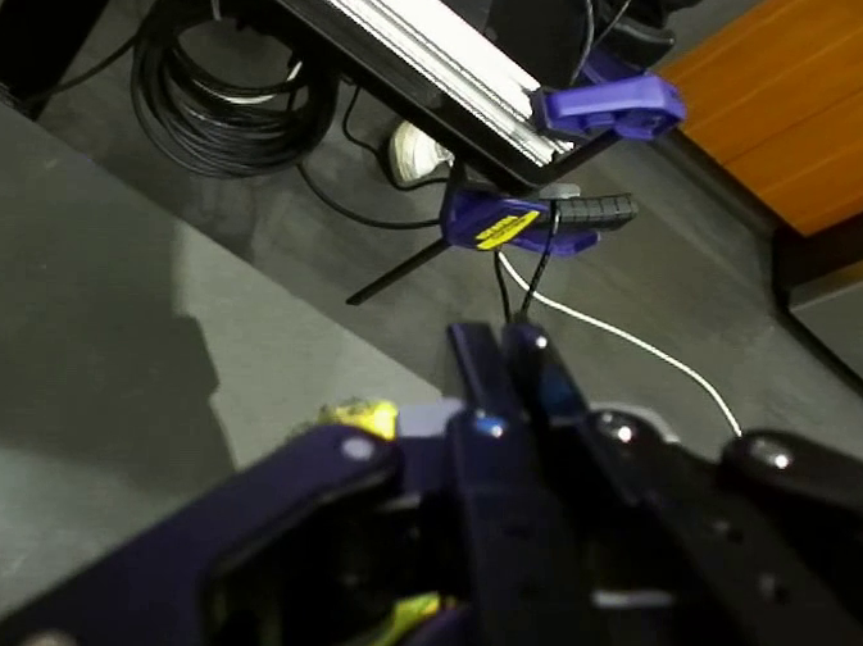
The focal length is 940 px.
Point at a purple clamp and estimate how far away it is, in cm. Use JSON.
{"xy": [632, 104], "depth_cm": 48.8}
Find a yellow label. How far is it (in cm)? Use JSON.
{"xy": [513, 223], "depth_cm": 60.9}
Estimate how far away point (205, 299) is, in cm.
28.9
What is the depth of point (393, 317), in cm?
156.1
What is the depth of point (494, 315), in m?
1.699
